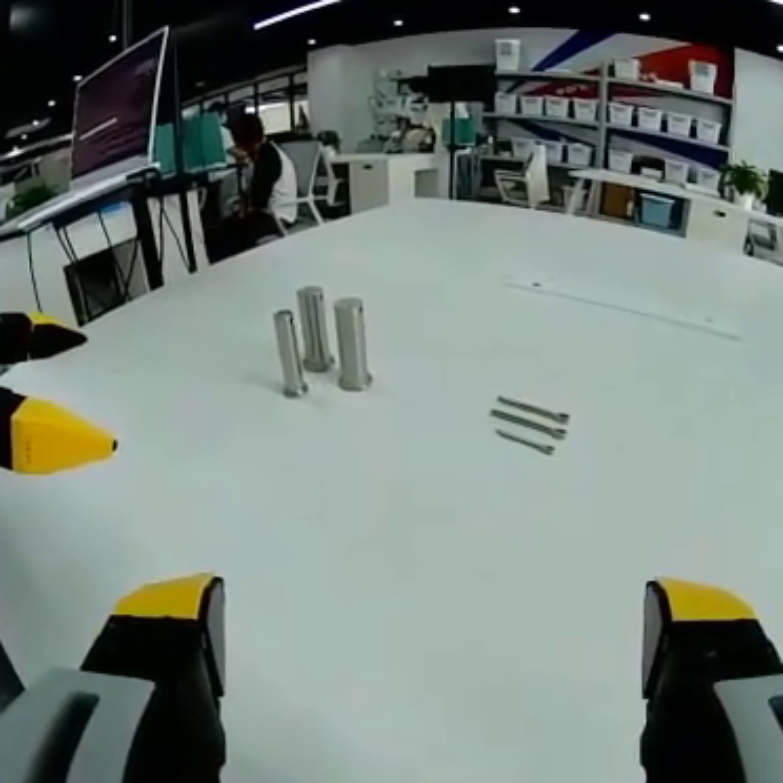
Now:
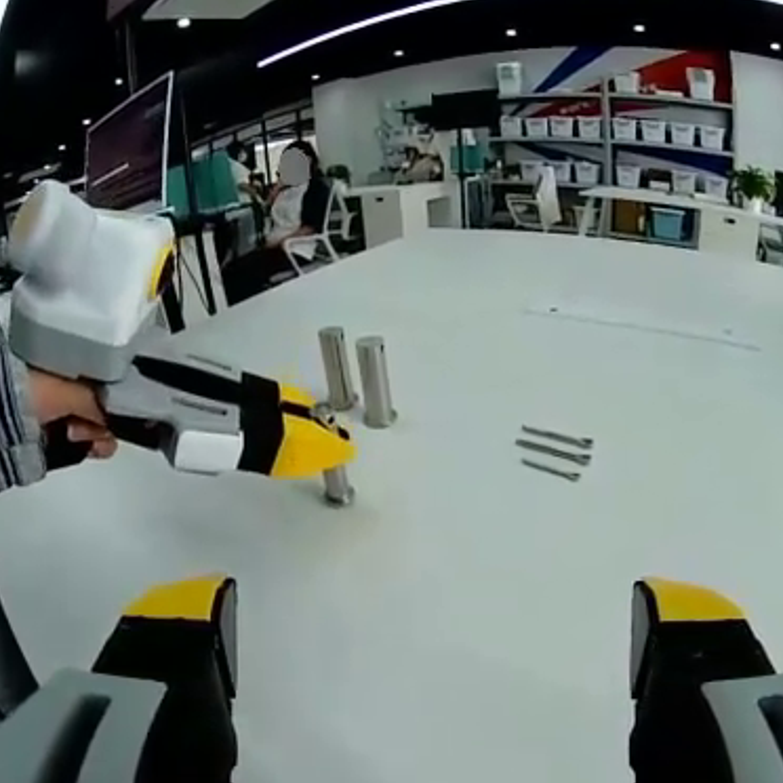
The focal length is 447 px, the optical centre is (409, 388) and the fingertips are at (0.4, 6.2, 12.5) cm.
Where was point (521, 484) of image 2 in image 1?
[496, 456]
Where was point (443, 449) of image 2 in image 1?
[417, 415]
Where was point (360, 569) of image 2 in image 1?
[332, 536]
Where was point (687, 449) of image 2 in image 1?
[664, 432]
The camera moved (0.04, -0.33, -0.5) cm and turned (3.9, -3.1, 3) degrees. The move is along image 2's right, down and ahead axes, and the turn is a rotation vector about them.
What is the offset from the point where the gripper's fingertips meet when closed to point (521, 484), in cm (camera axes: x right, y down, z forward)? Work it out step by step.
Match in image 1: (496, 456)
Lens distortion: small
Without the rotation = (496, 456) rotated by (-3.9, 3.1, -3) degrees = (527, 483)
Parallax in x = 527 − 521 = 6 px, too small to triangulate
Estimated depth ≈ 25.8 cm
Right of the camera ≈ 6.7 cm
Down from the camera ≈ 5.7 cm
Offset = (right, down, depth) − fingertips = (6.7, 5.7, 25.8) − (0.4, 6.2, 12.5) = (6.3, -0.5, 13.3) cm
Between the fingers? no
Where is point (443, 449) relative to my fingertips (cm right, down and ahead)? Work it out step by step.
Match in image 1: (417, 415)
Lens distortion: small
Without the rotation = (417, 415) rotated by (-3.9, 3.1, -3) degrees = (444, 445)
Parallax in y = 445 − 449 = -4 px, too small to triangulate
Estimated depth ≈ 29.7 cm
Right of the camera = (x − centre x) × depth / focal length = (443 − 409) × 29.7 / 447 = 2.3 cm
Down from the camera = (y − centre y) × depth / focal length = (449 − 388) × 29.7 / 447 = 4.1 cm
Offset = (right, down, depth) − fingertips = (2.3, 4.1, 29.7) − (0.4, 6.2, 12.5) = (1.9, -2.1, 17.2) cm
Between the fingers? no
